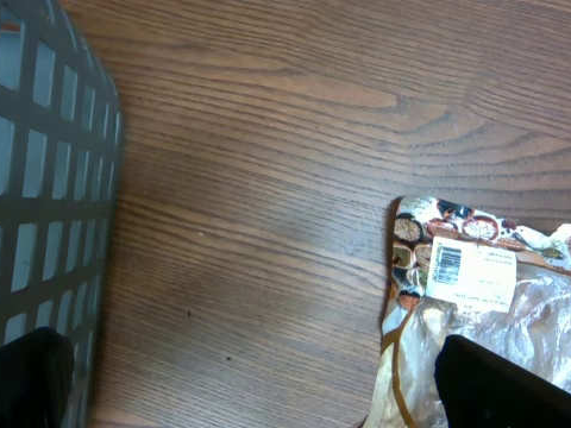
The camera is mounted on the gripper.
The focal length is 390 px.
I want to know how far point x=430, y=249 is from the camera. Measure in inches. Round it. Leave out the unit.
11
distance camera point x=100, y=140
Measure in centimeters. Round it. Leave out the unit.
23
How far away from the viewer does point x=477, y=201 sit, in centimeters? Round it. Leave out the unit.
30
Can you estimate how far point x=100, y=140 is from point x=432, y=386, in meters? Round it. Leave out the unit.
0.28
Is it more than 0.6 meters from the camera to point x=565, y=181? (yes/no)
no
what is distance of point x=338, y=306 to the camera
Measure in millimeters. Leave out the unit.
292
